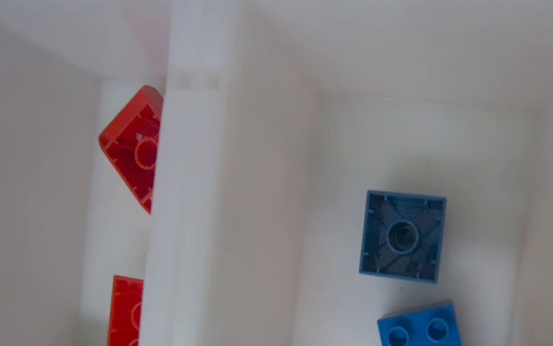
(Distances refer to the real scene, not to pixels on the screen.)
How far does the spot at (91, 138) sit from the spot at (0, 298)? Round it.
8 cm
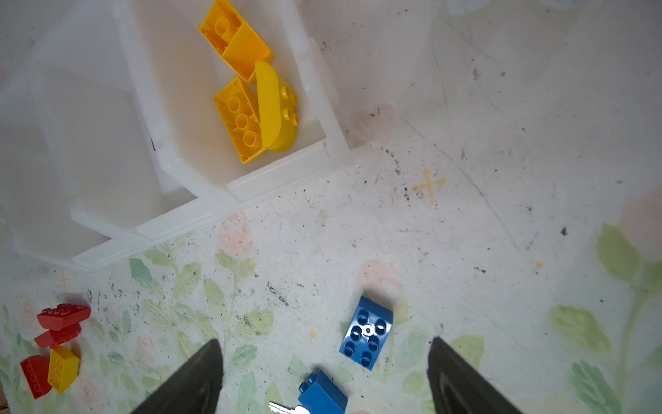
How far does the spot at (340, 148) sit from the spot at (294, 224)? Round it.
9 cm
